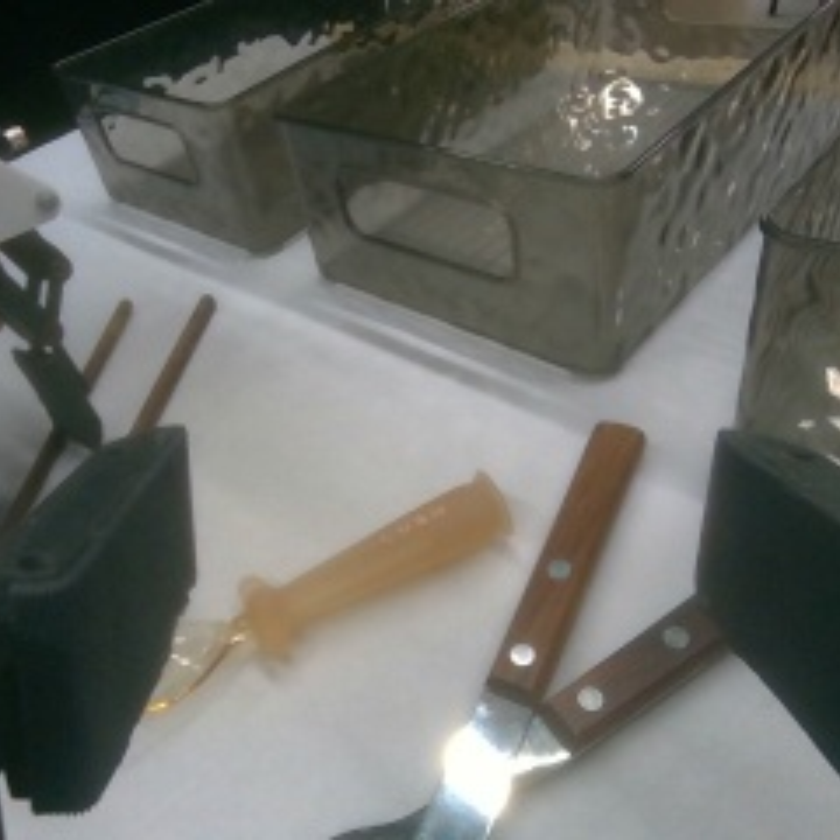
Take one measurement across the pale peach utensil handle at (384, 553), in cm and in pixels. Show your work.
True span ≈ 8.1 cm
Edges: (250, 626), (500, 492)
Span in pixels = √((500 − 250)² + (626 − 492)²) = 284 px
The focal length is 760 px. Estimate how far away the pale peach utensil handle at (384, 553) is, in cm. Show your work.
Distance = focal length × true span ÷ span in pixels = 760 × 8.1 ÷ 284 = 21.7 cm
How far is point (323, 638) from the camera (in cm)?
21.2
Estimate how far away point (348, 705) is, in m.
0.196
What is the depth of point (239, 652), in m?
0.213
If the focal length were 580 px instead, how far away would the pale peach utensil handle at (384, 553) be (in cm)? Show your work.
Distance = focal length × true span ÷ span in pixels = 580 × 8.1 ÷ 284 = 16.5 cm
